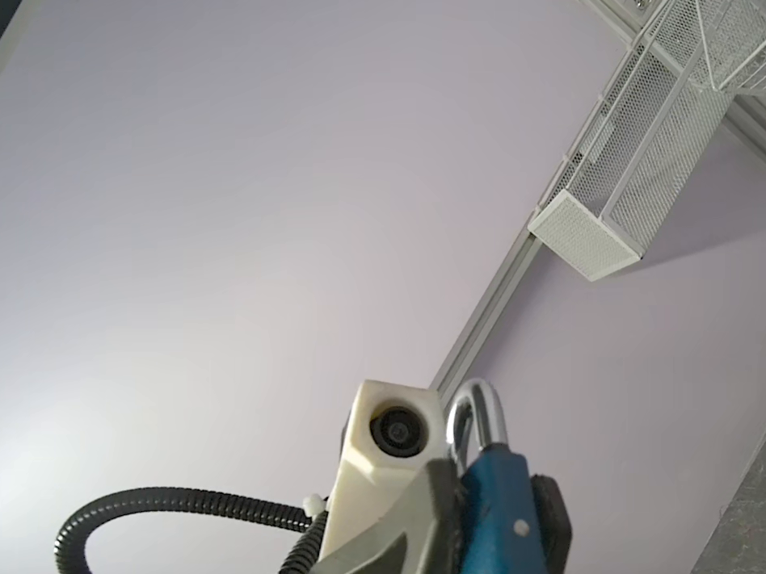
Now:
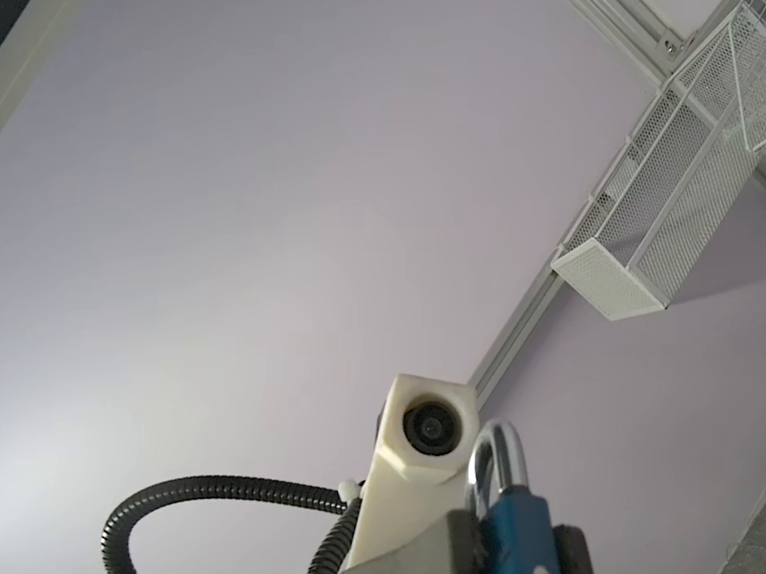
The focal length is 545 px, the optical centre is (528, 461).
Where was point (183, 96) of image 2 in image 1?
[152, 75]
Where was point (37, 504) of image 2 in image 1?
[28, 488]
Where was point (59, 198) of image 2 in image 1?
[35, 182]
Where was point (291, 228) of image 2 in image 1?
[266, 203]
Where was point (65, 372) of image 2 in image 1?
[50, 355]
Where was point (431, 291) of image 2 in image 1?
[409, 259]
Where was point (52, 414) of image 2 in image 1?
[38, 398]
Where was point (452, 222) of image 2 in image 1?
[427, 189]
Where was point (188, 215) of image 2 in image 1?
[164, 194]
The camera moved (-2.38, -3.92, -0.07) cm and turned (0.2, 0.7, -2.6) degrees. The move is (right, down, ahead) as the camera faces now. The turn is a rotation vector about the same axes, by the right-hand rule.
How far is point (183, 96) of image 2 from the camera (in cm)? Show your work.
Match in image 1: (152, 75)
Lens distortion: small, but non-square pixels can throw off triangulation
Depth ~ 57.8 cm
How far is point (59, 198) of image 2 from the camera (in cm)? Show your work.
Match in image 1: (35, 182)
Lens distortion: small, but non-square pixels can throw off triangulation
Depth ~ 56.5 cm
